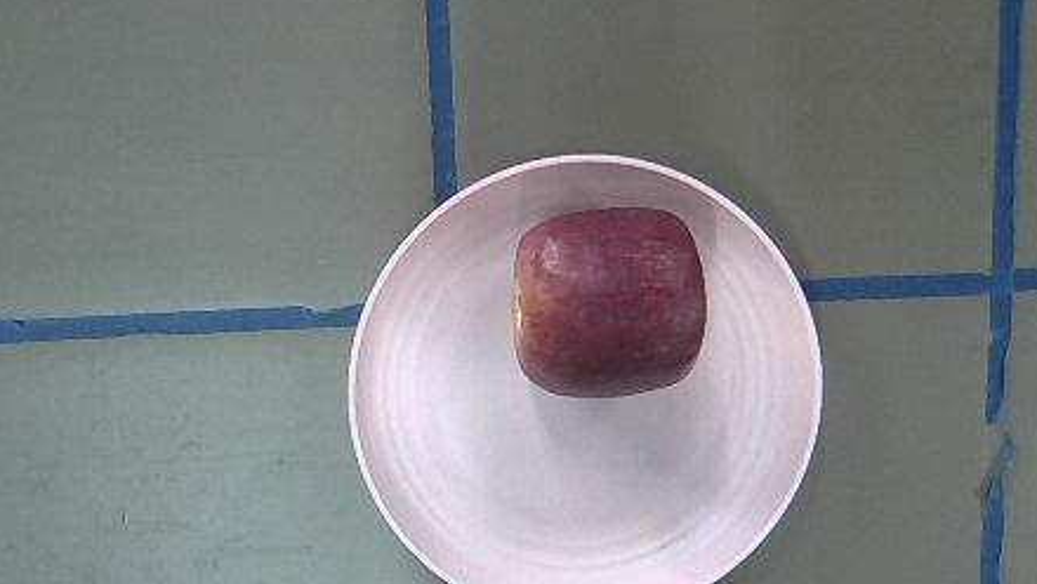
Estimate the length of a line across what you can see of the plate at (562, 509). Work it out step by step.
True size ≈ 19.6 cm
Edges: (349, 388), (821, 388)
Apparent size = 821 - 349 = 472 px
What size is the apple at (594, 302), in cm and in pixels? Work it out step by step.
True size ≈ 6.9 cm
Edges: (514, 302), (705, 302)
Apparent size = 705 - 514 = 191 px
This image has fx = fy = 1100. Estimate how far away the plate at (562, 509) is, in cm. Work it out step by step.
Distance from the camera = focal length * true size / apparent size = 1100 * 19.6 / 472 = 45.7 cm
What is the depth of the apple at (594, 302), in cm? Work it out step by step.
Distance from the camera = focal length * true size / apparent size = 1100 * 6.9 / 191 = 39.7 cm
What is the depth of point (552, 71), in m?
0.462
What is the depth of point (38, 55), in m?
0.462
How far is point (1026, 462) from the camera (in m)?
0.487
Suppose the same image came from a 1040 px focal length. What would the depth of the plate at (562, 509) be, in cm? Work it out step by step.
Distance from the camera = focal length * true size / apparent size = 1040 * 19.6 / 472 = 43.2 cm
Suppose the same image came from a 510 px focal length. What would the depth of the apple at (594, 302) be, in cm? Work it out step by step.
Distance from the camera = focal length * true size / apparent size = 510 * 6.9 / 191 = 18.4 cm
